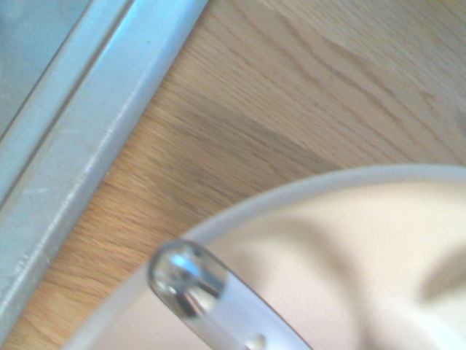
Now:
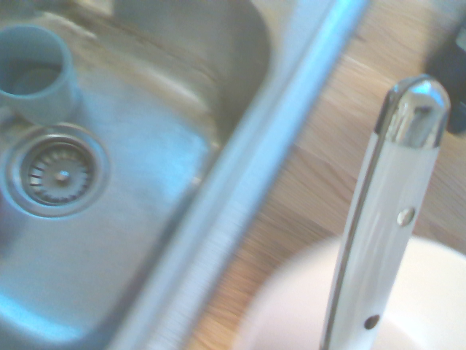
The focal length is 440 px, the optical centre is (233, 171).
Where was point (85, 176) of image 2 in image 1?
out of view
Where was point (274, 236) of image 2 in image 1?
[179, 148]
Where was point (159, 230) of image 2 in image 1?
hidden
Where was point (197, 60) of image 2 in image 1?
out of view
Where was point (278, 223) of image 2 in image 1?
[187, 125]
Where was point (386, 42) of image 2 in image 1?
out of view
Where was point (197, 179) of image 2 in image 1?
hidden
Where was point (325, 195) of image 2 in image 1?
[273, 73]
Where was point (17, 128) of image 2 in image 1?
out of view
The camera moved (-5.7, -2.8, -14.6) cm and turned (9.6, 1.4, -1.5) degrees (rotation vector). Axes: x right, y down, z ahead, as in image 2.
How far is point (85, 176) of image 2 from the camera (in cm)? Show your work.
In image 1: out of view, so can't triangulate
Depth by eye ~ 53.0 cm
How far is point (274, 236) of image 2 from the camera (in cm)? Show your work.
In image 1: (179, 148)
Lens distortion: small
Without the rotation = (179, 148) rotated by (-9.6, -1.4, 1.5) degrees = (167, 220)
Shift in x = 167 - 274 = -107 px
Pixels from centre = 167 - 233 = -66 px
Depth = (focal length * move right - pixels from centre * move ahead) / shift = (440 * (-5.7) - (-66) * (-14.6)) / (-107) = (-2508 - 963.6) / (-107) = -3471.6 / (-107) = 32.4 cm
